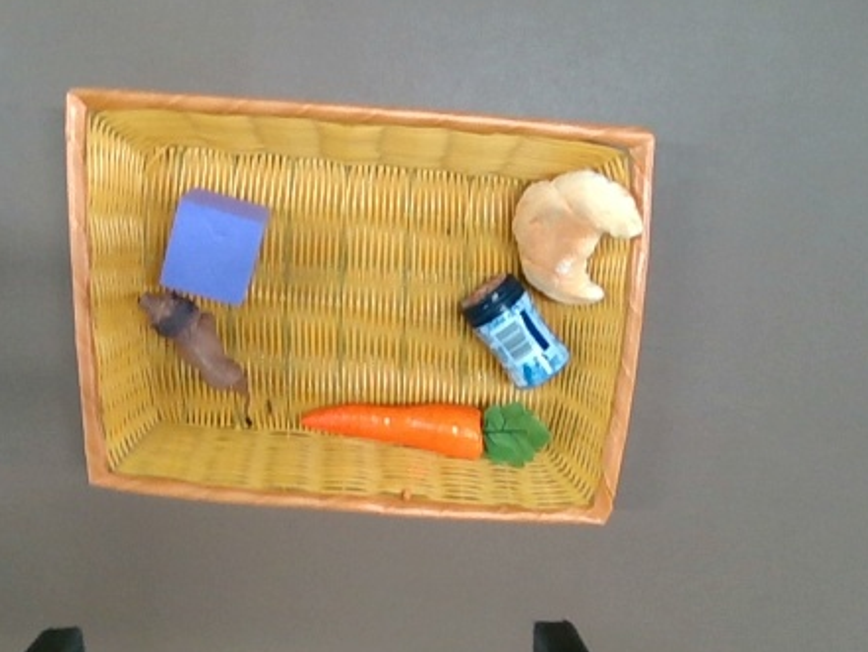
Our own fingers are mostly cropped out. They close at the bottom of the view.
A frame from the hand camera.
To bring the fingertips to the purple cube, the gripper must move 86 millimetres to the left, 101 millimetres up and 370 millimetres forward.
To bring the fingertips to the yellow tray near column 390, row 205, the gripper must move 36 millimetres to the right, 125 millimetres up and 427 millimetres forward.
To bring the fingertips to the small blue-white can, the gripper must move 114 millimetres to the right, 49 millimetres up and 392 millimetres forward.
